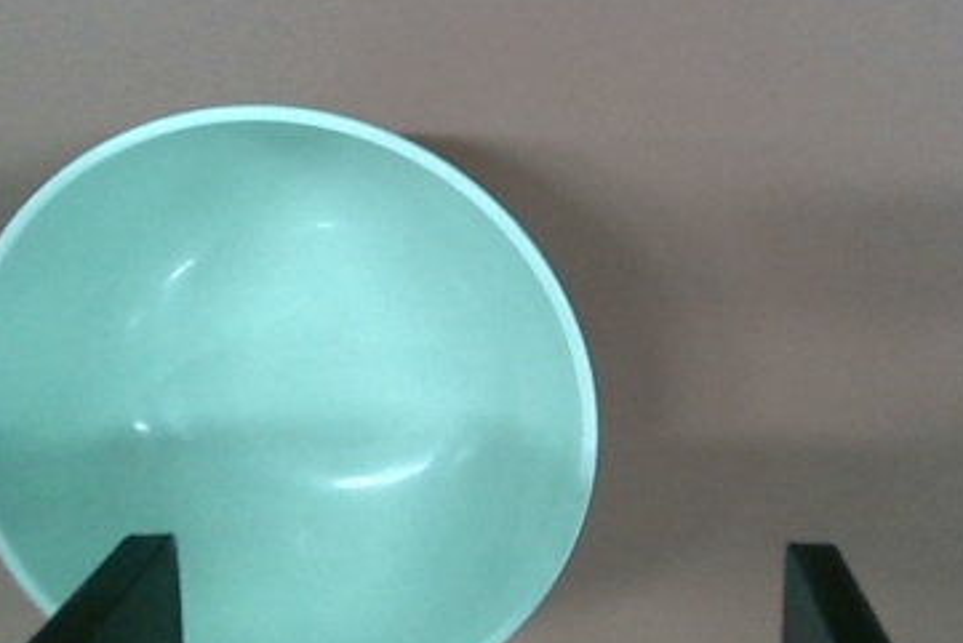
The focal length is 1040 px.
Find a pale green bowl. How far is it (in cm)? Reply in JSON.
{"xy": [260, 337], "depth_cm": 26.4}
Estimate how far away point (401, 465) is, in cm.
26.7
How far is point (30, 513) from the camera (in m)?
0.232
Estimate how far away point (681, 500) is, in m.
0.270
